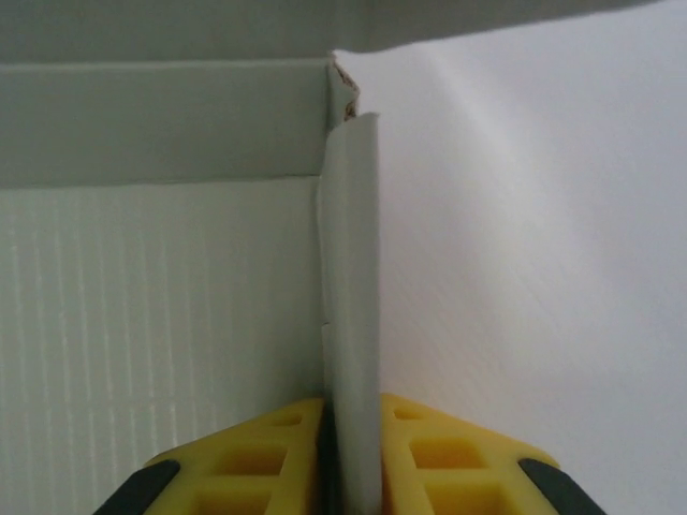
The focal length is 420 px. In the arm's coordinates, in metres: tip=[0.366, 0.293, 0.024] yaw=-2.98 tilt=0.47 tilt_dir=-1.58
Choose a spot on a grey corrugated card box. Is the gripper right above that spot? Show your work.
Grey corrugated card box: at (189, 152)
Where the gripper would land: (348, 407)
Offset right in the image ≈ -0.036 m
Offset up in the image ≈ 0.060 m
Image right, in the arm's axes = (cos(yaw), sin(yaw)) = (cos(-2.98), sin(-2.98)) = (-0.987, -0.161)
Image up, in the arm's axes = (-sin(yaw), cos(yaw)) = (0.161, -0.987)
Move = offset right · image right + offset up · image up = -0.036 · (-0.987, -0.161) + 0.060 · (0.161, -0.987) = (0.045, -0.053) m
Goal = tip + move = (0.366, 0.293) + (0.045, -0.053) = (0.411, 0.240) m
Distance to move = √(0.045² + (-0.053)²) = 0.070 m
Lined up (within 0.02 m)? 0.070 ≥ 0.02, so no
